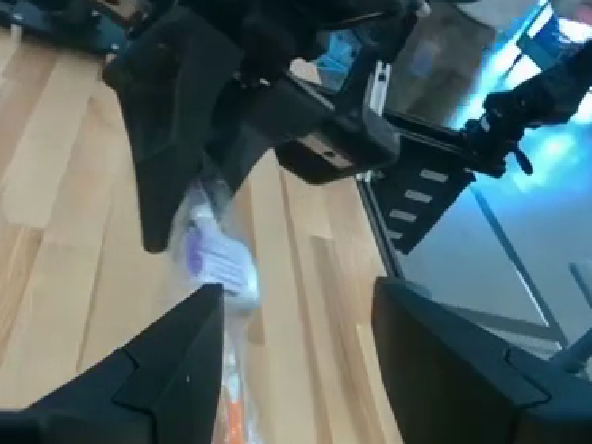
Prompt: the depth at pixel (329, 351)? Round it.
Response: 42 cm.

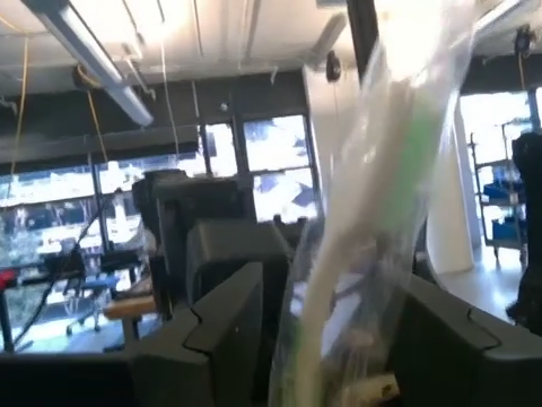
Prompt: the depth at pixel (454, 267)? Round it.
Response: 400 cm.

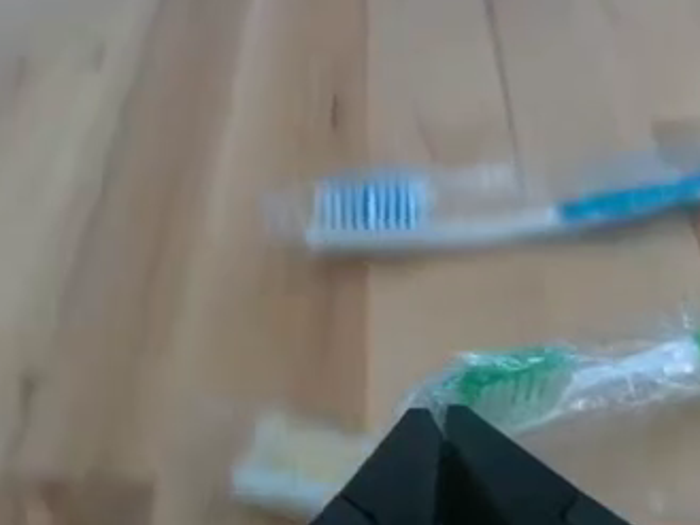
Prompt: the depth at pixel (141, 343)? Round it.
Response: 17 cm.

